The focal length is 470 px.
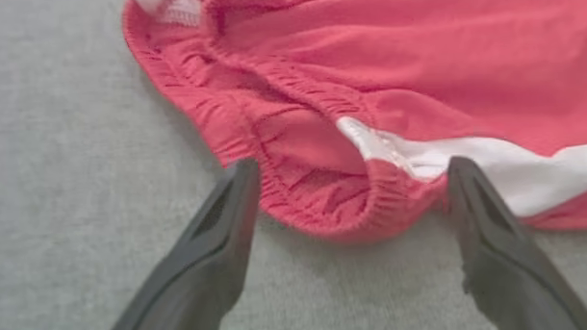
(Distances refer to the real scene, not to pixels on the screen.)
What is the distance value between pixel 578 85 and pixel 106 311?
214 millimetres

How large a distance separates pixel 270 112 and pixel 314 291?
0.063 m

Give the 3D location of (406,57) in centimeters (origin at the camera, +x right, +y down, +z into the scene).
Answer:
(4.8, -4.6, 19.6)

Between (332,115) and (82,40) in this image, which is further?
(82,40)

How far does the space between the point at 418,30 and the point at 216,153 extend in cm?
10.5

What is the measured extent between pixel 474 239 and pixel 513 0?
18.8 cm

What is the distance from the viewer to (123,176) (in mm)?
179

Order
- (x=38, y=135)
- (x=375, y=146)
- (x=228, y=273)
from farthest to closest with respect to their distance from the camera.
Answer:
(x=38, y=135) > (x=375, y=146) > (x=228, y=273)

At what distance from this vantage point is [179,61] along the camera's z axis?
0.690 ft

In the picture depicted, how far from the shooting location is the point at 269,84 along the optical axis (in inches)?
7.65

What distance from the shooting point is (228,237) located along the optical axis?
8.6 cm

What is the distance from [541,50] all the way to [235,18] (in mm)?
141

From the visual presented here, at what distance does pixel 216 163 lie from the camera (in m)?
0.186

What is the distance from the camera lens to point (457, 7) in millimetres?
217

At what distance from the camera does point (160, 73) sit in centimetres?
19.6

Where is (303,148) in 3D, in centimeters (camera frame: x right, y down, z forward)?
(0.4, -0.6, 17.3)

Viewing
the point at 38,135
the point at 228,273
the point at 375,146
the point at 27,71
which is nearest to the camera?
the point at 228,273

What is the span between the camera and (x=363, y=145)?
14.8 centimetres

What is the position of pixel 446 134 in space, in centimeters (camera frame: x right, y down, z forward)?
(5.6, -1.1, 16.8)

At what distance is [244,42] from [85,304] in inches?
4.72

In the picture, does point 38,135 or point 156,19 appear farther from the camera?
point 156,19

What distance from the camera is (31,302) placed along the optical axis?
0.150 meters

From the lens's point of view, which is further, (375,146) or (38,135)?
(38,135)
